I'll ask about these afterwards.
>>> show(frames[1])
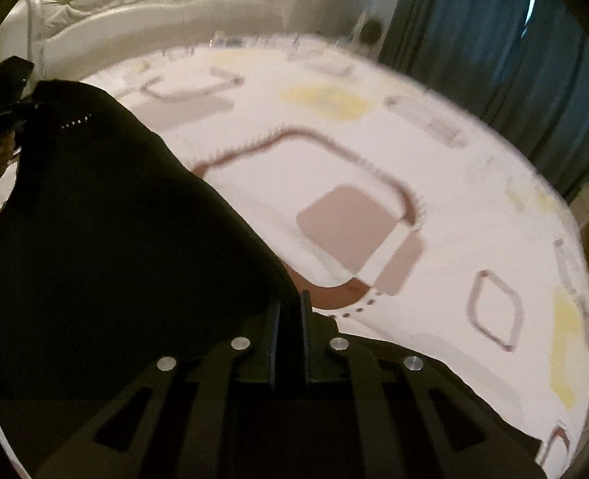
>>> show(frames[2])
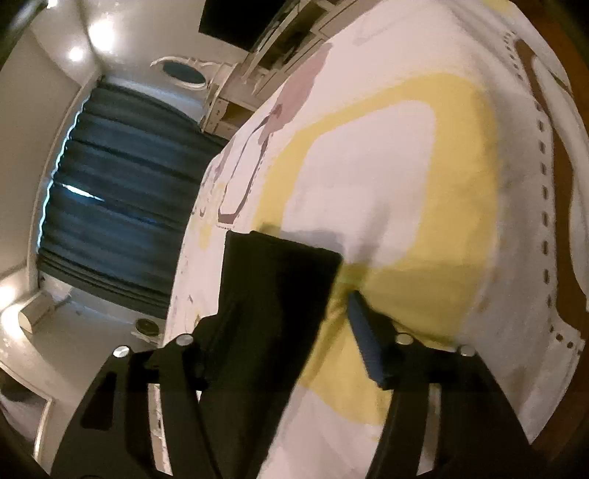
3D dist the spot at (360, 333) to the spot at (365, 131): 0.119 m
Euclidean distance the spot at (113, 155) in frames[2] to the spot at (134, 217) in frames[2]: 0.956 m
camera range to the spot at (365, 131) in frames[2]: 0.130 m
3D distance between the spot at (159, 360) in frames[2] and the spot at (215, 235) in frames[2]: 0.373 m
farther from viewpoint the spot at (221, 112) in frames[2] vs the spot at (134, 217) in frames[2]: the spot at (134, 217) in frames[2]
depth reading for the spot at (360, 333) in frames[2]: 0.083 m
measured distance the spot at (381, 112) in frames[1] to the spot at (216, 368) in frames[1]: 0.608 m
